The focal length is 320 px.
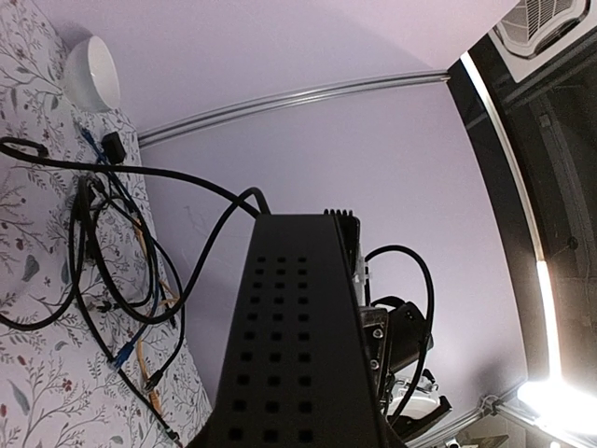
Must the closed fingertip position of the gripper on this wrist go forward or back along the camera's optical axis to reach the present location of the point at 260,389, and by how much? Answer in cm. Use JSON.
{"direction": "back", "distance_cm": 4.4}

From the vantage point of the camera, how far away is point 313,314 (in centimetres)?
6.6

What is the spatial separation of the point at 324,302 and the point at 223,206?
722 millimetres

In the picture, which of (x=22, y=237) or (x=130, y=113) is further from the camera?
(x=130, y=113)

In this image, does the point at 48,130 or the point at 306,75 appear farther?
the point at 306,75

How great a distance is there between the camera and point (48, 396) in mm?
185

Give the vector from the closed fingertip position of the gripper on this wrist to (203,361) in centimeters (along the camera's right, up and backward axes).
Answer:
(-21.8, -28.4, -58.8)

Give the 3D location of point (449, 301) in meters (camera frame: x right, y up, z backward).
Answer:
(0.430, -0.228, -0.800)

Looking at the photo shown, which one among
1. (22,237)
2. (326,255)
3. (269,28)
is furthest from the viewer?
(269,28)

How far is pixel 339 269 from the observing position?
0.078 m

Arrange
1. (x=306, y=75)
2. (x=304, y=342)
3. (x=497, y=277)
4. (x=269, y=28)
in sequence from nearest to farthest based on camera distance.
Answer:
(x=304, y=342) < (x=269, y=28) < (x=306, y=75) < (x=497, y=277)

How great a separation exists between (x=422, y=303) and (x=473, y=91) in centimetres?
214.1

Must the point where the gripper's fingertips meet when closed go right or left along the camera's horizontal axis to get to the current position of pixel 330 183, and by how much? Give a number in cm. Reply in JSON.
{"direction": "right", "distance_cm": 8.9}

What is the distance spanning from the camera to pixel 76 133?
0.375m

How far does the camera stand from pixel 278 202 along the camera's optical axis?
78.2 centimetres

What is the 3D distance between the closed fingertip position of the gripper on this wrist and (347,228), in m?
0.168

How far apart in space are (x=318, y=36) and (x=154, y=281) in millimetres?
581

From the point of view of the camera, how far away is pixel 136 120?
26.79 inches

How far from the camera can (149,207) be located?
0.739m

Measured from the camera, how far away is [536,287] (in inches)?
74.41

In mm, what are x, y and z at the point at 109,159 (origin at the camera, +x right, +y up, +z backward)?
(-325, 106, -485)

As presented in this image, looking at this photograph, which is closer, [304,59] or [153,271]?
[153,271]

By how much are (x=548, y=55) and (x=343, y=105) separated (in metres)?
1.598

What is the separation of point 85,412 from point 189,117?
704 mm

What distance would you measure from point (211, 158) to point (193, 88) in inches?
7.64

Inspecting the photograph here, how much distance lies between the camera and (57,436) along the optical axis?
17.1cm

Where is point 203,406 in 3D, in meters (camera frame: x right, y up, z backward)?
(-0.023, -0.047, -0.068)
